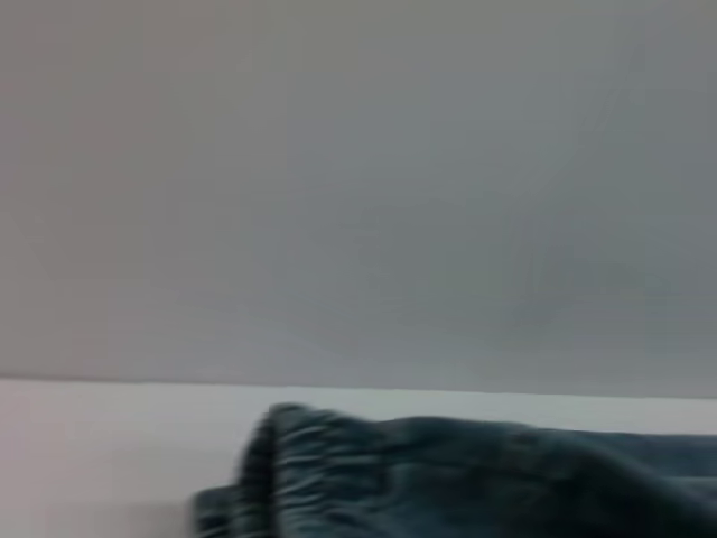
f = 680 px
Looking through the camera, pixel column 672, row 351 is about 477 millimetres away.
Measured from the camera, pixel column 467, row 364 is 440 millimetres away.
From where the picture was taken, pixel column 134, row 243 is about 343 millimetres away.
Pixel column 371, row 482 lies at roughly 279 millimetres from the camera.
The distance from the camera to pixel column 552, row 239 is 406 millimetres.
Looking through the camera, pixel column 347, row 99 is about 333 millimetres away.
